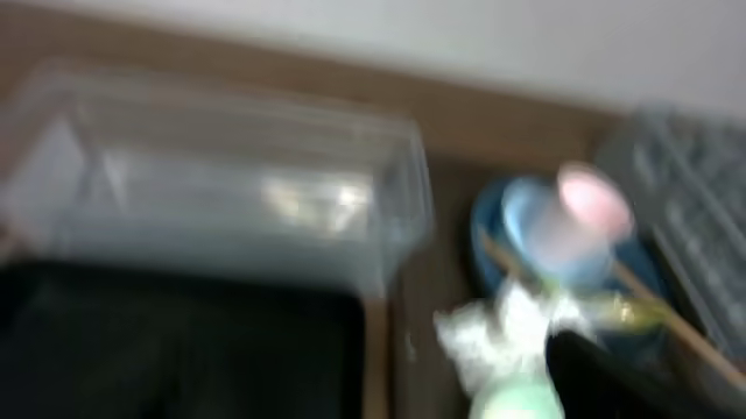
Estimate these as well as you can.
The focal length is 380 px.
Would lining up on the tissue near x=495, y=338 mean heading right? yes
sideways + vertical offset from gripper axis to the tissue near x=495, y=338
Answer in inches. right 4.1 inches, down 6.9 inches
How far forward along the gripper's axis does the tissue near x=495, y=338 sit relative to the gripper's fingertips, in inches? approx. 7.0 inches
